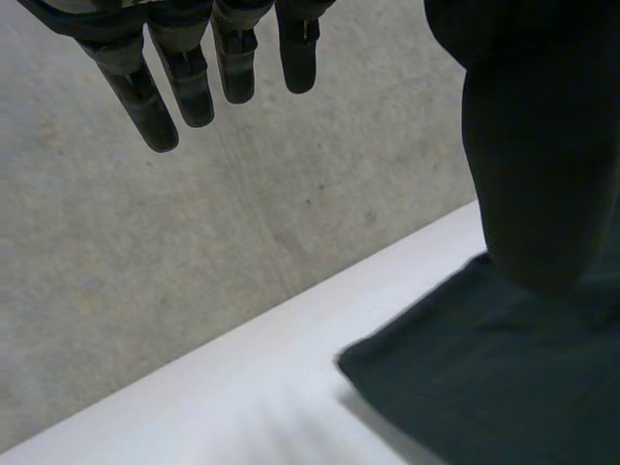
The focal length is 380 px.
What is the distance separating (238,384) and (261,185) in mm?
354

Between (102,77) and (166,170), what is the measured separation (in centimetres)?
17.0

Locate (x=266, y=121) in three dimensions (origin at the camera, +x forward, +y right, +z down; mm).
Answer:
(692, -80, -208)

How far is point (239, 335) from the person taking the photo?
62.9cm

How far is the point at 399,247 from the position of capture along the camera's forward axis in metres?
0.754

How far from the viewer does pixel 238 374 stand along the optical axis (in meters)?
0.492

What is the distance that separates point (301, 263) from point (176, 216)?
0.789ft

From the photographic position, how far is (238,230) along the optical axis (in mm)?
677

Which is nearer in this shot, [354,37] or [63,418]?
[63,418]

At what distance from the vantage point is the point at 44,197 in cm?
56.5

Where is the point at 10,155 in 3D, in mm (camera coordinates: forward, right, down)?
(548, -438, -117)

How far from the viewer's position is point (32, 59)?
0.556 m

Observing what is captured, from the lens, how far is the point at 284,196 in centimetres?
70.8

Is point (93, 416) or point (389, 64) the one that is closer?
point (93, 416)

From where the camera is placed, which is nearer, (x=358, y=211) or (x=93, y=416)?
(x=93, y=416)

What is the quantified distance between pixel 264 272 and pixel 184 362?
0.201 metres

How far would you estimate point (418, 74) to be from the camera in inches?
32.10
